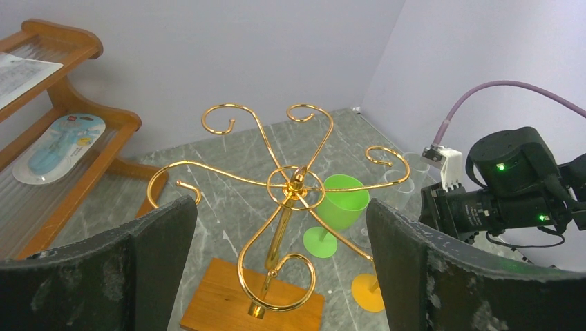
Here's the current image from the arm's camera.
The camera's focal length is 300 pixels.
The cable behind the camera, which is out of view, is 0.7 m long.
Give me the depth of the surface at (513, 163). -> 13.1 inches
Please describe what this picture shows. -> A golden metal stand with curling arms rises from a wooden base on a grey surface, with green and orange items behind it, a wooden rack on the left, a black robotic device on the right, and dark gripper fingers in the foreground.
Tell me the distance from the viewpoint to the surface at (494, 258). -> 3.0 inches
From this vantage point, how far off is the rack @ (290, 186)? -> 11.3 inches
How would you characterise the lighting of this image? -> The scene is evenly and adequately lit.
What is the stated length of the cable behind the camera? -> 0.7 m
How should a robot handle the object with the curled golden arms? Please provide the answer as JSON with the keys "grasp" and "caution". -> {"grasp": "hold the central upright post gently", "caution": "avoid bending or snagging the thin curled arms"}
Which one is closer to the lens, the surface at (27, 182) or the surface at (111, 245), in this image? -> The surface at (111, 245)
